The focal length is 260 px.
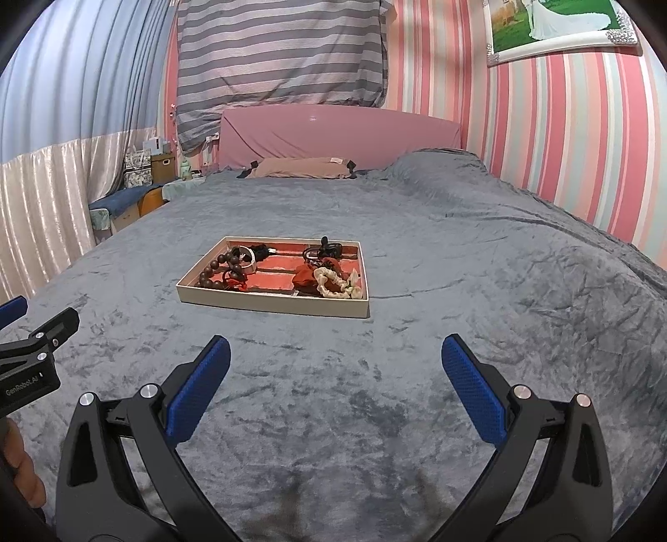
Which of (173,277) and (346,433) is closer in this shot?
(346,433)

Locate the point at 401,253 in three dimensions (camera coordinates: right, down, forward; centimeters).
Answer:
(16.9, -2.9, 63.0)

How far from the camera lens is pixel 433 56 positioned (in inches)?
61.47

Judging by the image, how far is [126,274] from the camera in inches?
18.23

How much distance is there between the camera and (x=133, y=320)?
0.338 m

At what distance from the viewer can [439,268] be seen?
0.560m

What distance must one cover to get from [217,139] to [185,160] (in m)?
0.398

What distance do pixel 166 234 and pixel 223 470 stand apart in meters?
0.719

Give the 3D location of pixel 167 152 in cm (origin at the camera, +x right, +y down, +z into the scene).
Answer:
(-150.8, -102.7, 182.7)

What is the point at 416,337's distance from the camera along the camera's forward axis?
1.190 ft

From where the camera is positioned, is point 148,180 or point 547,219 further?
point 148,180

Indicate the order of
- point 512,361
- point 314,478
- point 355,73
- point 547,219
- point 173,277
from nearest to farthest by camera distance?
point 314,478, point 512,361, point 173,277, point 547,219, point 355,73

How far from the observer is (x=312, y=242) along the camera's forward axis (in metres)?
0.604

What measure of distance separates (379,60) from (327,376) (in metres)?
2.148

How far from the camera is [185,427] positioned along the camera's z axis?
62mm

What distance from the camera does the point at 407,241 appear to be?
2.322ft

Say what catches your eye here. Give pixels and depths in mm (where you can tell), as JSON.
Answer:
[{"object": "red pouch", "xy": [306, 277], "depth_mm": 445}, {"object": "silver bangle", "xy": [246, 256]}]

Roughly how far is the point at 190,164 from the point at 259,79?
96.9 centimetres
